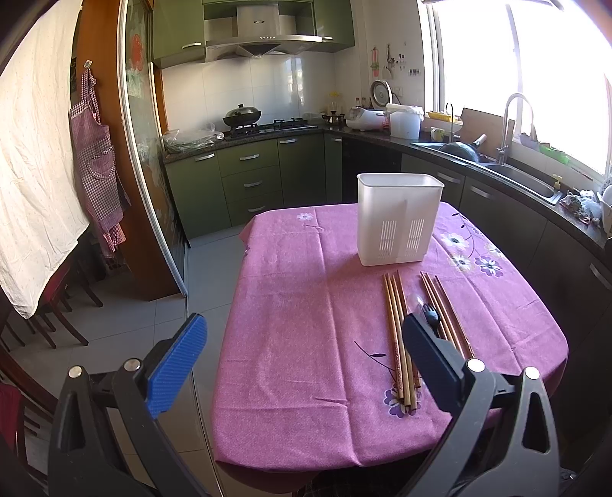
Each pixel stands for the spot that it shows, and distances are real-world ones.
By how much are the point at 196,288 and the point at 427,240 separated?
4.714ft

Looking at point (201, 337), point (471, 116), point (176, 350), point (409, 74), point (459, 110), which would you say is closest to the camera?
point (176, 350)

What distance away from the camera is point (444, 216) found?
564 millimetres

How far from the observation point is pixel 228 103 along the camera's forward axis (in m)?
1.782

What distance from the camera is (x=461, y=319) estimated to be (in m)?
0.297

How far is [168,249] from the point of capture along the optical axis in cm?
127.0

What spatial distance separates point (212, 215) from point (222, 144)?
57.7 cm

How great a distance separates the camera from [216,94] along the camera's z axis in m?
1.691

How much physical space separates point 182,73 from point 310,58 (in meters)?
1.265

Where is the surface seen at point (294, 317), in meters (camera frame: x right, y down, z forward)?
(-0.014, 0.100, 0.340)

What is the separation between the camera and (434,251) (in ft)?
1.452

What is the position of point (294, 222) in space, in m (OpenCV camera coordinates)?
(-0.023, -0.071, 0.580)

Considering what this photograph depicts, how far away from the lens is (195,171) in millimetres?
1536

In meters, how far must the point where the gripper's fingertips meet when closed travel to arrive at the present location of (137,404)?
0.099

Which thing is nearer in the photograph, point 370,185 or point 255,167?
point 370,185

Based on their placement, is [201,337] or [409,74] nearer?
[201,337]

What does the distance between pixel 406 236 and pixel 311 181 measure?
1687mm

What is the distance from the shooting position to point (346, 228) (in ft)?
1.766

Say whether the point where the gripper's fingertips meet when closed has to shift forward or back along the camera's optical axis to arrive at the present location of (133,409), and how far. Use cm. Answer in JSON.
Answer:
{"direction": "back", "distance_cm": 8.7}

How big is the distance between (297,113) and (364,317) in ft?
7.534

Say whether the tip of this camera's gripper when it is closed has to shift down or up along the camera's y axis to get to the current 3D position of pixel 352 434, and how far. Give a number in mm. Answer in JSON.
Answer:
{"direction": "down", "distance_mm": 163}

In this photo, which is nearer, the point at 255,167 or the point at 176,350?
the point at 176,350

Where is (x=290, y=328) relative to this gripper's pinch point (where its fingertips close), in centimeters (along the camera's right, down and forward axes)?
(-1.8, 7.6, 19.3)

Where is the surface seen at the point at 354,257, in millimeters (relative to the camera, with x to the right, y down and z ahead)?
(98, 13, 448)

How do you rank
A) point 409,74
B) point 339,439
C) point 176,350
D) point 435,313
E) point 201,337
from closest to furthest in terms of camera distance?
point 176,350 → point 201,337 → point 339,439 → point 435,313 → point 409,74

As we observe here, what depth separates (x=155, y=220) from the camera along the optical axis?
1.069m

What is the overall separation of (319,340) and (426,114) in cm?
175.2
